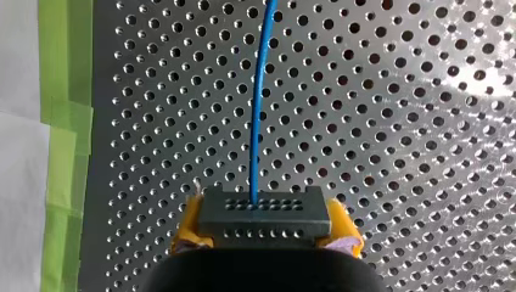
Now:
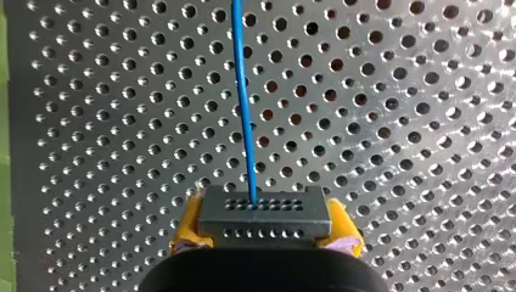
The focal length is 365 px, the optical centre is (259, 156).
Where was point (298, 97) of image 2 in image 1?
[321, 177]
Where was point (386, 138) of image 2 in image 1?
[389, 211]
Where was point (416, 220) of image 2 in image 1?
[413, 276]
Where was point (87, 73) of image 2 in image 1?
[155, 152]
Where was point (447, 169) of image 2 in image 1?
[437, 237]
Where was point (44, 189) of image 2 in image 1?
[109, 239]
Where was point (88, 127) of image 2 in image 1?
[151, 192]
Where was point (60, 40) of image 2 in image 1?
[136, 127]
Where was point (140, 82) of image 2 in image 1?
[197, 160]
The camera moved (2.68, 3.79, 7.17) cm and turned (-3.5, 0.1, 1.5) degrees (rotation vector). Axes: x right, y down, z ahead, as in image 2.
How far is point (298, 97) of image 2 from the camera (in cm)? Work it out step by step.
Match in image 1: (321, 177)
Lens distortion: small
Corrected for the turn = (321, 177) rotated by (3.5, -0.1, -1.5) degrees = (320, 153)
Parallax in y = 153 - 97 = 56 px
Pixels from centre = 153 - 156 = -3 px
Depth = (focal length * move down - pixels from centre * move ahead) / parallax = (365 * 3.79 - (-3) * 7.17) / 56 = (1383.35 - (-21.51)) / 56 = 1404.86 / 56 = 25.1 cm
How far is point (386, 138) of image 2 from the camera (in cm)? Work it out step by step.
Match in image 1: (389, 211)
Lens distortion: small
Corrected for the turn = (389, 211) rotated by (3.5, -0.1, -1.5) degrees = (388, 185)
Parallax in y = 185 - 138 = 47 px
Pixels from centre = 185 - 156 = 29 px
Depth = (focal length * move down - pixels from centre * move ahead) / parallax = (365 * 3.79 - 29 * 7.17) / 47 = (1383.35 - 207.93) / 47 = 1175.42 / 47 = 25.0 cm
